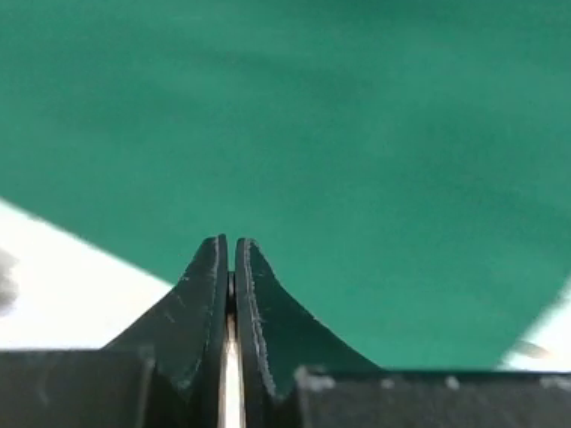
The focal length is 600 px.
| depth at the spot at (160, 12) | 21.3 cm. |
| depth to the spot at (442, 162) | 21.5 cm. |
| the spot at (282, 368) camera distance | 7.3 cm. |
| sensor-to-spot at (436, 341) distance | 28.5 cm. |
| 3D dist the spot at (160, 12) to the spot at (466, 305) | 17.4 cm. |
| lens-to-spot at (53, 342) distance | 46.6 cm. |
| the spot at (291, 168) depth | 24.3 cm. |
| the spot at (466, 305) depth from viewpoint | 26.1 cm. |
